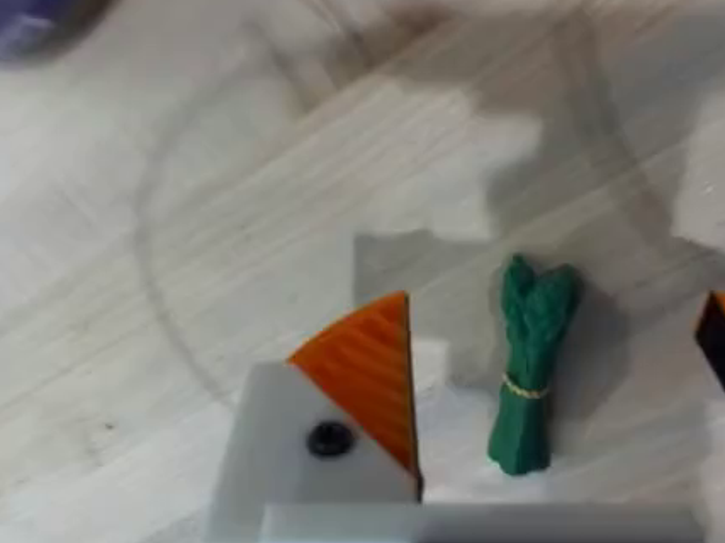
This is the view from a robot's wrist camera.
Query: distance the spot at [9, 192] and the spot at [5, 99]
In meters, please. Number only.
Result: 0.043
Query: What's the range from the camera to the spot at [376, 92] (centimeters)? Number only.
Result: 26.4
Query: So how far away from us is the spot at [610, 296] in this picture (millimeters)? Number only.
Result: 264
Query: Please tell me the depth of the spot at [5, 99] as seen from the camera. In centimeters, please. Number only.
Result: 29.9
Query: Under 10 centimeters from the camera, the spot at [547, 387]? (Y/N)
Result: N
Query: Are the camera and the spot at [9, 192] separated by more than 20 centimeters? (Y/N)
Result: Y
